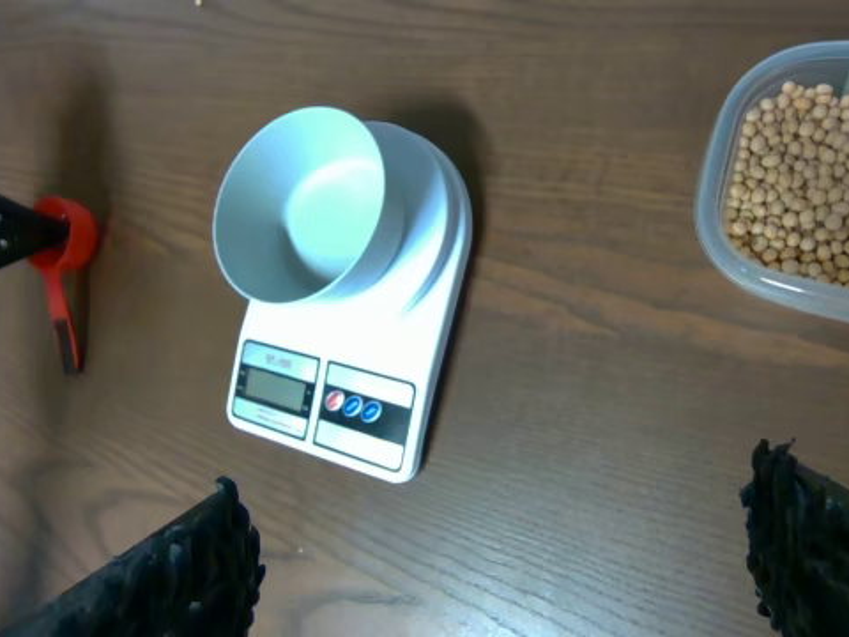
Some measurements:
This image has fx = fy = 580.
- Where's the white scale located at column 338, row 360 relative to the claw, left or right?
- Left
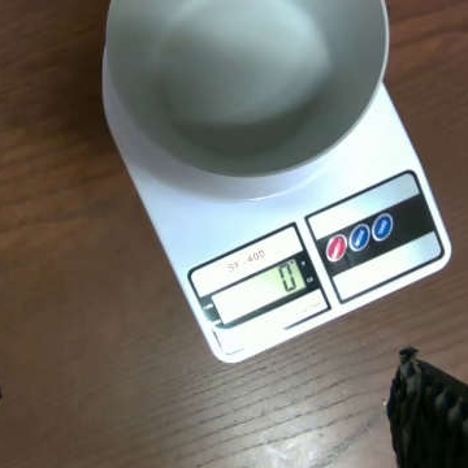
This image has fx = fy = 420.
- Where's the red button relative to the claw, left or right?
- Right
